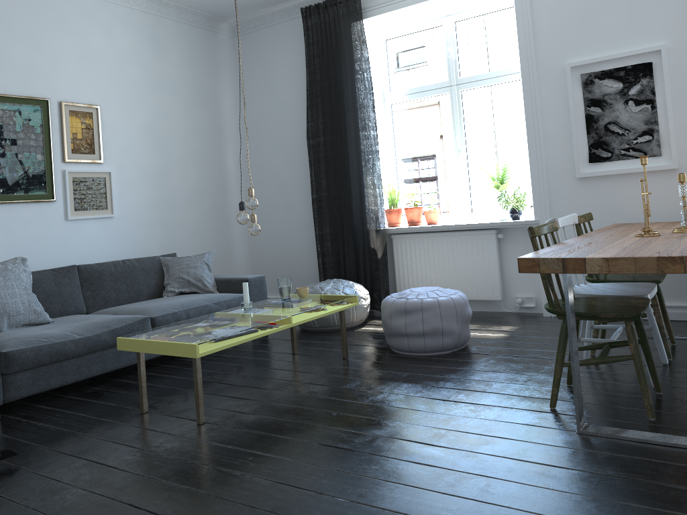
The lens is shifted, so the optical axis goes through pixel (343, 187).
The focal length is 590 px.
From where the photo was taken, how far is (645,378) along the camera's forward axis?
2473 mm

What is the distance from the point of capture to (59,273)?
14.0ft

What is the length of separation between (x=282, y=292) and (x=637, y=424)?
223 cm

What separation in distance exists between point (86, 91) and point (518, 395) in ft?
13.5

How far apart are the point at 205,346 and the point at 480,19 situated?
4.00 m

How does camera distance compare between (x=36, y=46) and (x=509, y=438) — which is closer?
(x=509, y=438)

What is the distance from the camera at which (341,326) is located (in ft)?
12.7

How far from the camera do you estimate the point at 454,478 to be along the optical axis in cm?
206

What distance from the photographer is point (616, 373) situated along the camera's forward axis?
3101mm

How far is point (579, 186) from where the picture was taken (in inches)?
179

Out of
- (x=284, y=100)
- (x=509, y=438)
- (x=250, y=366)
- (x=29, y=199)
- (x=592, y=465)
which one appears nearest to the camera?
(x=592, y=465)

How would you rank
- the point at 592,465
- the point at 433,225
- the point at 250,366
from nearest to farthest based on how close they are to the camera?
the point at 592,465 → the point at 250,366 → the point at 433,225

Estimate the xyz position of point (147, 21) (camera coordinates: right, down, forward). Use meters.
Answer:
(-1.86, -1.56, 5.59)

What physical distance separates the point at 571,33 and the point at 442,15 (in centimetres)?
142

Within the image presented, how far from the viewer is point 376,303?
544 cm

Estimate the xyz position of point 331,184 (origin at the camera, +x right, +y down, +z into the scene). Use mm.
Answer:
(-113, -23, 5683)

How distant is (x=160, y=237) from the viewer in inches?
216

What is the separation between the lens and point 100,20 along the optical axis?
5169 millimetres

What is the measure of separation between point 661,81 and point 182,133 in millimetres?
4189

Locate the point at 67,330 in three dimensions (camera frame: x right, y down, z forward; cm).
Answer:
(-167, 87, 358)

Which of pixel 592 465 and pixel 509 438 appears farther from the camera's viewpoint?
pixel 509 438

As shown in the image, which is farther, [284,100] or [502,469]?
[284,100]

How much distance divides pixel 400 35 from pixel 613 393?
4088 mm
